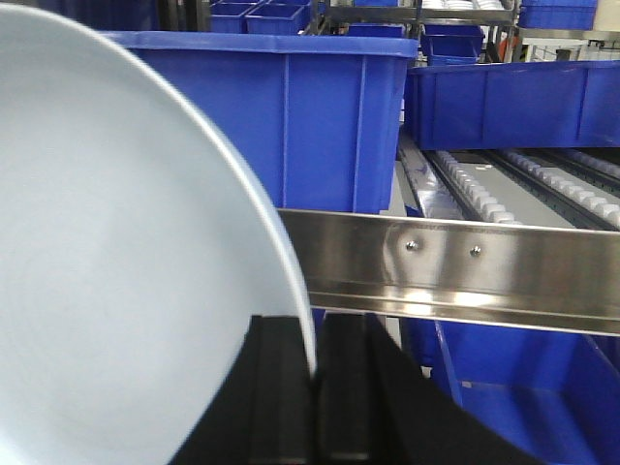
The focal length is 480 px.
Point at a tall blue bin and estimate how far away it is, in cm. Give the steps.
Position in the image: (560, 104)
Endpoints: (511, 64), (513, 146)
Apparent size = sqrt((513 - 511)^2 + (146 - 64)^2) = 82 px
True size: about 16.0 cm
Depth = focal length * true size / apparent size = 480 * 16.0 / 82 = 93.7 cm
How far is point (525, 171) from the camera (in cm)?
88.8
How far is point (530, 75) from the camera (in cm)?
92.9
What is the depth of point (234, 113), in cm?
40.9
